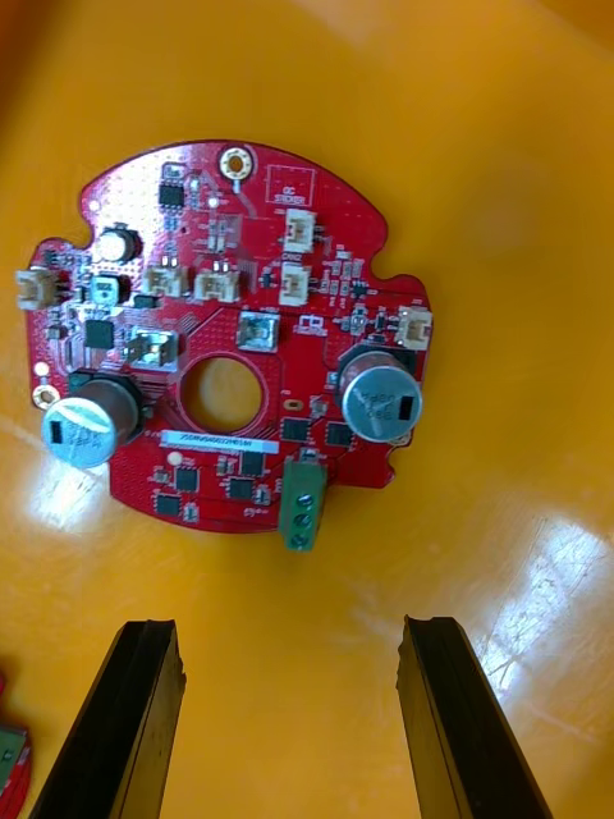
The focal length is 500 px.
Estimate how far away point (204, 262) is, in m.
0.108
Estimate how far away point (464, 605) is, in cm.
13.5
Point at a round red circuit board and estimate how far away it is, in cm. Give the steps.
Location: (230, 346)
Edge pixels: (181, 525), (260, 145)
Span in pixels = √((260 − 181)² + (525 − 145)²) = 388 px
Physical span ≈ 9.1 cm
Distance = focal length × physical span ÷ span in pixels = 500 × 9.1 ÷ 388 = 11.7 cm
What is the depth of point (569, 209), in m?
0.117
